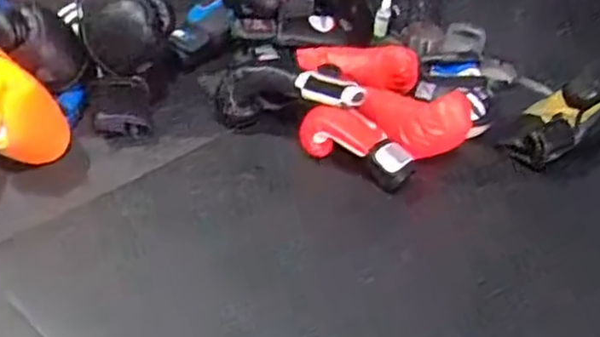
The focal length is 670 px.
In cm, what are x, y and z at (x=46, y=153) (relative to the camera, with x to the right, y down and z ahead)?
(-44.9, -2.6, 117.6)

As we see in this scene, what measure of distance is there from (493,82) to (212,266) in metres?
0.750

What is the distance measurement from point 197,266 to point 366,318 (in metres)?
0.309

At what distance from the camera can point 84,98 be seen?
125.7 centimetres

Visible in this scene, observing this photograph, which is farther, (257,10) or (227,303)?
(257,10)

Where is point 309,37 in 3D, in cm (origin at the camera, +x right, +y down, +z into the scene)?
(2.1, -28.4, 145.6)

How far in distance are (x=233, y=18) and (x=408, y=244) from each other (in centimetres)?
67.5

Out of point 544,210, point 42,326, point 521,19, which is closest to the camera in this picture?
point 42,326

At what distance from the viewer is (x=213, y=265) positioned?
3.916 feet

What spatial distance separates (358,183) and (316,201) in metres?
0.081

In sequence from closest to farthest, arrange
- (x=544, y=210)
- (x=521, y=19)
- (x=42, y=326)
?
(x=42, y=326) < (x=544, y=210) < (x=521, y=19)

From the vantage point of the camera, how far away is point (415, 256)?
45.93 inches

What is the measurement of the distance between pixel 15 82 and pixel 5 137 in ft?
0.313

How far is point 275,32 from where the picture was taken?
1461 millimetres

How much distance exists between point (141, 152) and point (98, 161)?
8.0 centimetres

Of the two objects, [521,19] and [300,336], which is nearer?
[300,336]

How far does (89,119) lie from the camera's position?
125.7 cm

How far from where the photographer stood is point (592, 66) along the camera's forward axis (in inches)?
55.81

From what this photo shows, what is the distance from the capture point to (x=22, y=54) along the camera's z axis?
47.10 inches

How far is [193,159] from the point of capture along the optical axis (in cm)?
124.6

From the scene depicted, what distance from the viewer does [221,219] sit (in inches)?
47.94

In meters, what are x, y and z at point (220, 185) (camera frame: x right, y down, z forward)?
(-0.148, 0.032, 1.235)

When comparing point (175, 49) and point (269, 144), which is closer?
point (269, 144)
